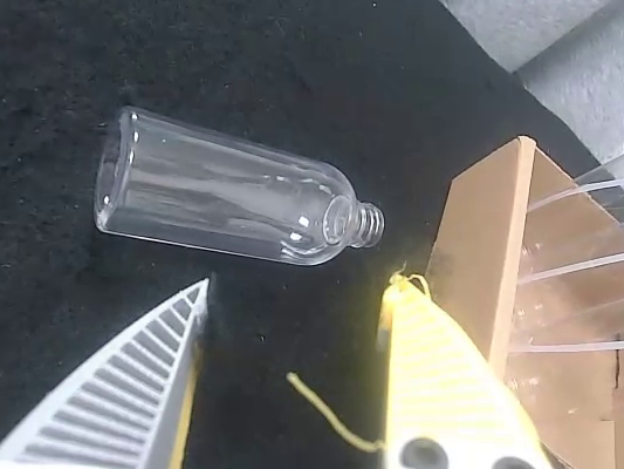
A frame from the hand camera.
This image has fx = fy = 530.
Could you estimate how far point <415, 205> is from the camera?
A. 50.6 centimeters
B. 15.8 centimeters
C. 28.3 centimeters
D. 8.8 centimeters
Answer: C.
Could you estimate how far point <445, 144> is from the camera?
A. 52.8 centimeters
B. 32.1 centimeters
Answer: B.
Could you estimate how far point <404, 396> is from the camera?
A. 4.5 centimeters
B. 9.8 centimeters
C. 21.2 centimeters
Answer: B.
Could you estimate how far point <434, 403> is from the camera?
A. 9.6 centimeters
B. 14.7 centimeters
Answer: A.
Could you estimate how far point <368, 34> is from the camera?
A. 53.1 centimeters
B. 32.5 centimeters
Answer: B.
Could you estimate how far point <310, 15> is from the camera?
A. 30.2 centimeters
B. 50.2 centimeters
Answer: A.
